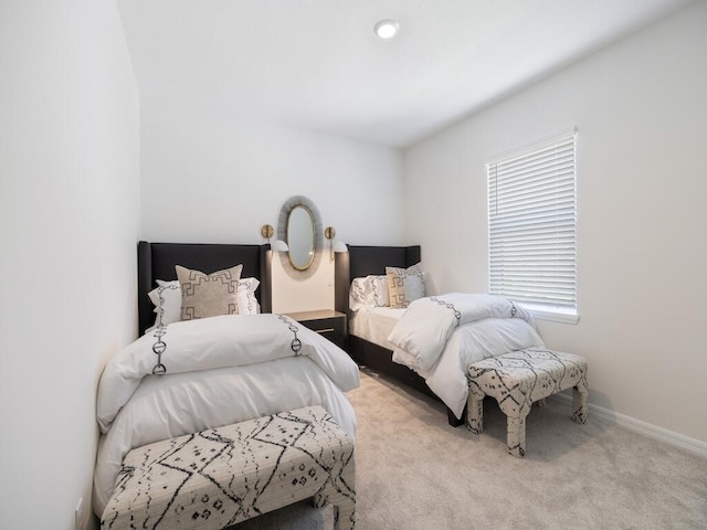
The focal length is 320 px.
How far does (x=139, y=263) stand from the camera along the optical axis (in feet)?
8.55

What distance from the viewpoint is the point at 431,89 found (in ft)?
9.33

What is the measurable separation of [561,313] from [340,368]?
2.04m

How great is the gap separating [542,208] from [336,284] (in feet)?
7.24

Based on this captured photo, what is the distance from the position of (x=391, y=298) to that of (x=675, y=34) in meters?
2.88

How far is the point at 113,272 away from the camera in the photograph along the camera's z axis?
5.51 ft

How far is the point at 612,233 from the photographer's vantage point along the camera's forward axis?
2314mm

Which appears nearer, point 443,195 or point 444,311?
point 444,311

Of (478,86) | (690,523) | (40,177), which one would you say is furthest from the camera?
(478,86)

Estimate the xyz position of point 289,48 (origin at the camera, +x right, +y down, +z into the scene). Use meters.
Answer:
(-0.45, -1.55, 2.26)

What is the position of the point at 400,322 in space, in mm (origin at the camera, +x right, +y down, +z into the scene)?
(392, 485, 2646)

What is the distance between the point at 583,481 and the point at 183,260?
3230 mm

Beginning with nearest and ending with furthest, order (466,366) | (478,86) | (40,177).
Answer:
1. (40,177)
2. (466,366)
3. (478,86)

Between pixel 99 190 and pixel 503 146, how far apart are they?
3.18m

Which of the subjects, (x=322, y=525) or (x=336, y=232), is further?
(x=336, y=232)

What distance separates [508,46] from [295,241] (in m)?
2.54

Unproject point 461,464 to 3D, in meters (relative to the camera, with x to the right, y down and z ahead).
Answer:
(0.61, 1.13, 1.80)

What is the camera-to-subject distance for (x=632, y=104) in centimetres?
221

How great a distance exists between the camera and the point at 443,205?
12.4 feet

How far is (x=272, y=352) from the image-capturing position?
5.02 ft

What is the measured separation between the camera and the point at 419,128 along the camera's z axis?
370 centimetres

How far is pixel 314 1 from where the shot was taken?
187 centimetres

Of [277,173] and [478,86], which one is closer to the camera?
[478,86]
